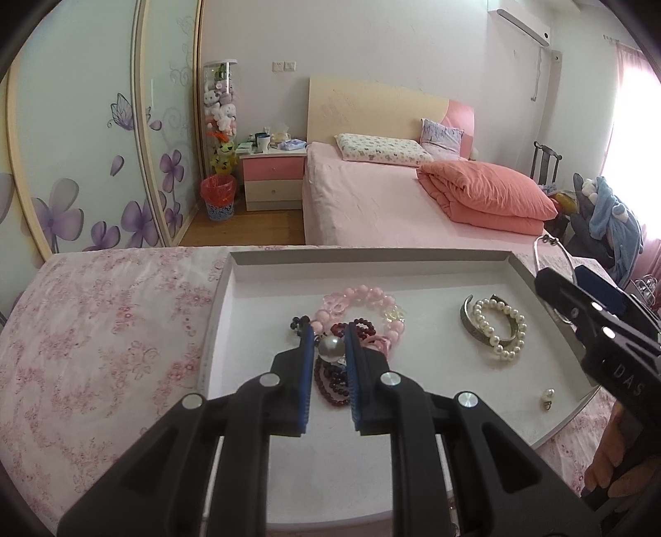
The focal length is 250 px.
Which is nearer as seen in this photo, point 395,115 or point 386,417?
point 386,417

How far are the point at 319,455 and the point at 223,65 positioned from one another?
79.44 inches

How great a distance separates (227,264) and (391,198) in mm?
1051

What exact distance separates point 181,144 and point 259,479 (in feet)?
6.173

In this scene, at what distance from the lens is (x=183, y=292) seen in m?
0.215

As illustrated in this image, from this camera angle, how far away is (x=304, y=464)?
117 millimetres

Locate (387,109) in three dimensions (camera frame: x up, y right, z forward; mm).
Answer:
(1256, 455, 1667)

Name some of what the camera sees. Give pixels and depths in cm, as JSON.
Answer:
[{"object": "shallow white tray", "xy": [231, 289], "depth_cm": 20.6}]

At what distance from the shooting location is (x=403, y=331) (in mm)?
194

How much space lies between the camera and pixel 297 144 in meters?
1.637

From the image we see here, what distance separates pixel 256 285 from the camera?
222 mm

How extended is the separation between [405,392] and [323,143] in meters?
1.998

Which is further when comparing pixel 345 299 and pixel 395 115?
pixel 395 115

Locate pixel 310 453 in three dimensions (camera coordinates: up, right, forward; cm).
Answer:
(-11.0, -1.1, 12.3)

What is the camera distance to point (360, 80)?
1.520 m

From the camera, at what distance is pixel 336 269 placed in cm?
23.4

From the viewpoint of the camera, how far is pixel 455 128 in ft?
5.708

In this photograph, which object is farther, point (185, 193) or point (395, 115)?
point (395, 115)
